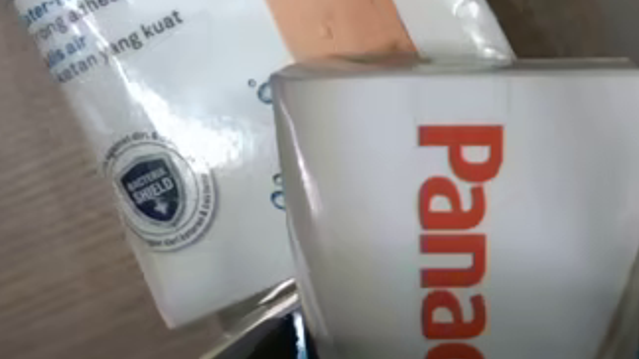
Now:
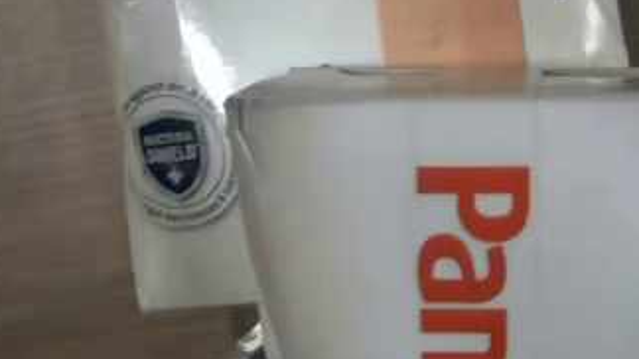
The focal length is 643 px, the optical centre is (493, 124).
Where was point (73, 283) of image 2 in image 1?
[86, 326]
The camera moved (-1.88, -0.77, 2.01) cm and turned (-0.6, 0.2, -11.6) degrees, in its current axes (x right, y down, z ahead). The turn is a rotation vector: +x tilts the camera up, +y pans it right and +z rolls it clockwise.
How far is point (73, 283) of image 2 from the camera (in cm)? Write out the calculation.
In image 1: (86, 326)
Lens distortion: small
Without the rotation = (86, 326) rotated by (0.6, -0.2, 11.6) degrees = (52, 233)
Parallax in y = 233 - 283 = -50 px
Pixels from centre = 233 - 124 = 109 px
Depth = (focal length * move down - pixels from centre * move ahead) / parallax = (643 * (-0.77) - 109 * 2.01) / (-50) = (-495.11 - 219.09) / (-50) = -714.2 / (-50) = 14.3 cm
